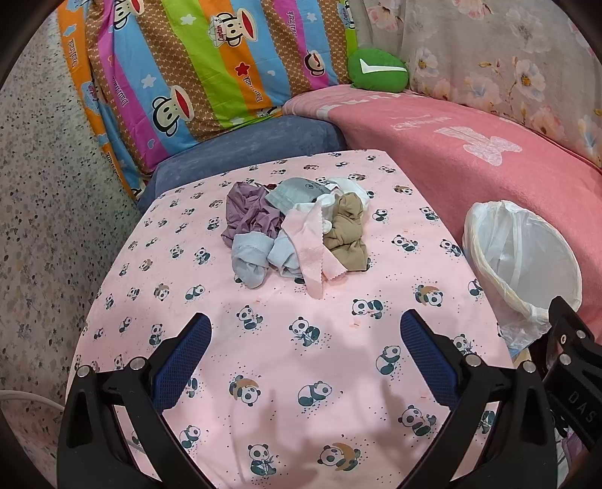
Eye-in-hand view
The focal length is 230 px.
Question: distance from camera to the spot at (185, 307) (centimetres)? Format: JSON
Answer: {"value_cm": 28.5}

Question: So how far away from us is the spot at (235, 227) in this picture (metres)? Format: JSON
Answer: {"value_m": 0.349}

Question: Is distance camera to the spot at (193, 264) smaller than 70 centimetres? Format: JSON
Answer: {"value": true}

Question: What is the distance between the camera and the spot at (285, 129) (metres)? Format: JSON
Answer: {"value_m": 0.822}

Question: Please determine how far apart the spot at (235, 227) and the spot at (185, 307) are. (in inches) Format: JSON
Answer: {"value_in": 5.7}

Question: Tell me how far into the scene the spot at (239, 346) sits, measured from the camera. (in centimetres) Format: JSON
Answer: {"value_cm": 23.5}

